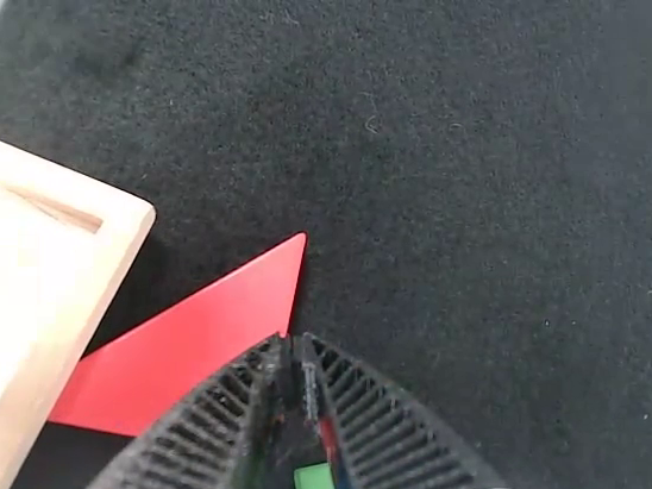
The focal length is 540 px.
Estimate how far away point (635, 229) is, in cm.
21.2
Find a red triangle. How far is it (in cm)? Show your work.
Location: (129, 381)
Endpoints: (64, 423), (295, 289)
Apparent size = √((295 - 64)² + (423 - 289)²) = 267 px
Real size ≈ 7.1 cm
Depth = focal length × real size / apparent size = 540 × 7.1 / 267 = 14.4 cm
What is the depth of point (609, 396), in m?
0.188
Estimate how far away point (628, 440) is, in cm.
18.5
